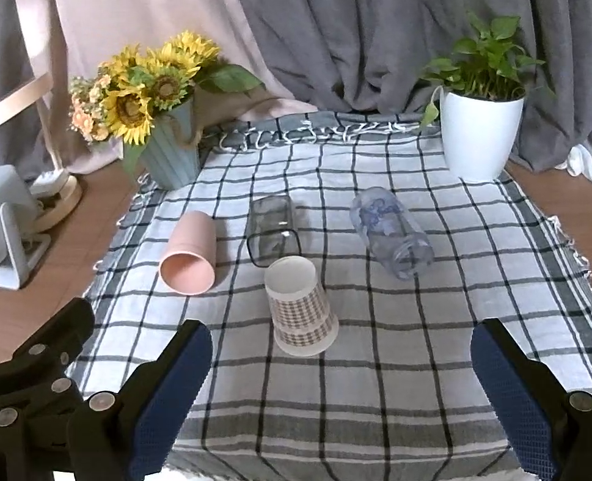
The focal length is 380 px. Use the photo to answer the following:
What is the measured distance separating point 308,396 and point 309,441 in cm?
4.8

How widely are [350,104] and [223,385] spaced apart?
22.74 inches

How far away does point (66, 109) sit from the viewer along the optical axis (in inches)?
29.97

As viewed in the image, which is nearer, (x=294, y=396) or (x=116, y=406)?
(x=116, y=406)

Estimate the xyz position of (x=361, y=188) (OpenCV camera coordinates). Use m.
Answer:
(0.105, -0.084, 0.600)

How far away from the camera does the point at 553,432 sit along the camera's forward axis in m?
0.059

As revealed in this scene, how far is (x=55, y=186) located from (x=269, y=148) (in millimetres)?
491

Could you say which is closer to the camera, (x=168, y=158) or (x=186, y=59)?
(x=186, y=59)

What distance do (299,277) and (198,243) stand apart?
169 mm

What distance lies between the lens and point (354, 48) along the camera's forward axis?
0.624m

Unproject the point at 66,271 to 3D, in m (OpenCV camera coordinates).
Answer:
(-0.404, 0.058, 0.569)

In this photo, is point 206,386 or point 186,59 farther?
point 186,59

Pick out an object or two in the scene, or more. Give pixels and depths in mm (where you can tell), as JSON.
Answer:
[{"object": "pink cup", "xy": [190, 253], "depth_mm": 443}, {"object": "checked paper cup", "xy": [300, 308], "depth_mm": 354}, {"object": "dark clear square cup", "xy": [272, 228]}]

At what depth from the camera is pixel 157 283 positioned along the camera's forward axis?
0.508 metres

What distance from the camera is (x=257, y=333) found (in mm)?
425

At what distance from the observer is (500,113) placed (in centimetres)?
46.9

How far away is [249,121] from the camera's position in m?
0.764

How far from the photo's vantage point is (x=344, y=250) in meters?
0.504
